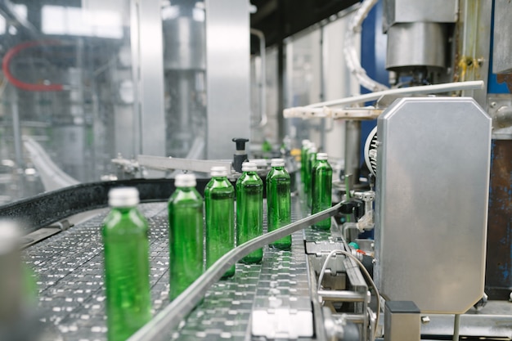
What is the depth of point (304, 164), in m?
2.188
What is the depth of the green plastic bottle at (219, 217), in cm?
98.3
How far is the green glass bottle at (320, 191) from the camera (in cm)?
150.3
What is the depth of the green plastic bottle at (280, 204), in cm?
126.8
